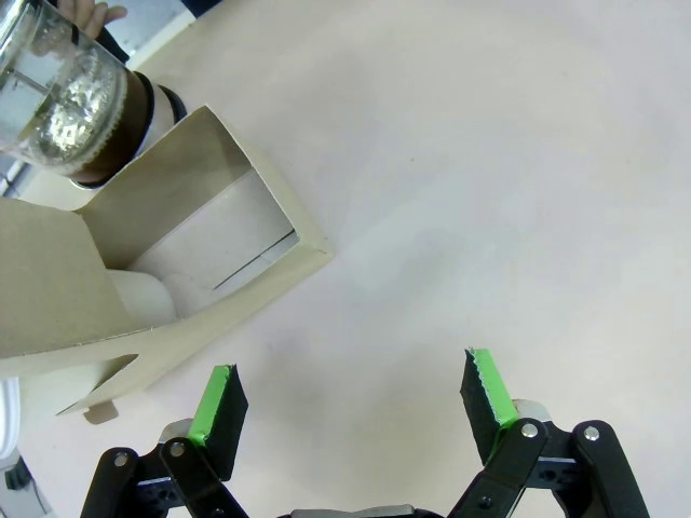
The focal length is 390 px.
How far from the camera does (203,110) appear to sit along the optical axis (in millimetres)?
171

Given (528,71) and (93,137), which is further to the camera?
(528,71)

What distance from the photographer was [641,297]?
0.213 m

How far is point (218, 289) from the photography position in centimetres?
25.6

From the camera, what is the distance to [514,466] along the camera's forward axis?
75 mm

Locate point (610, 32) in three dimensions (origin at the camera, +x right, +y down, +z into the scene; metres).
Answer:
(0.222, -0.194, 0.231)

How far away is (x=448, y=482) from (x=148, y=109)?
317mm

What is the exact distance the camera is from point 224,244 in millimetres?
258

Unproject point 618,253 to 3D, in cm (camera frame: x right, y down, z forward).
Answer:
(18.3, -0.8, 21.8)

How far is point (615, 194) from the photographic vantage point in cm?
22.2

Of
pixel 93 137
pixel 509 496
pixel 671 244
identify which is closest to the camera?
pixel 509 496

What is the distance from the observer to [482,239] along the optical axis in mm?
234

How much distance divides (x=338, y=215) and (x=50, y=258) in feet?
0.557

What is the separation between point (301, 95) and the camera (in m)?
0.261

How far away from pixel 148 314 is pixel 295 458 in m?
0.133

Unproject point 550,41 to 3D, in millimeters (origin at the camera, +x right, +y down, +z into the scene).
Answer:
(158, -172, 238)

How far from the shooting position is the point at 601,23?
0.233 meters

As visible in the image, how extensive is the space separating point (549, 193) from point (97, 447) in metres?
0.399

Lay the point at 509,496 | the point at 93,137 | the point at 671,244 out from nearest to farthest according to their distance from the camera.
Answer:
the point at 509,496
the point at 93,137
the point at 671,244

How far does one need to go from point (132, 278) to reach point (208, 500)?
0.638 ft

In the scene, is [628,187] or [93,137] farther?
[628,187]

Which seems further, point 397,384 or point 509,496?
point 397,384

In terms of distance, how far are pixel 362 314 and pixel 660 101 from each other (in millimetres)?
292
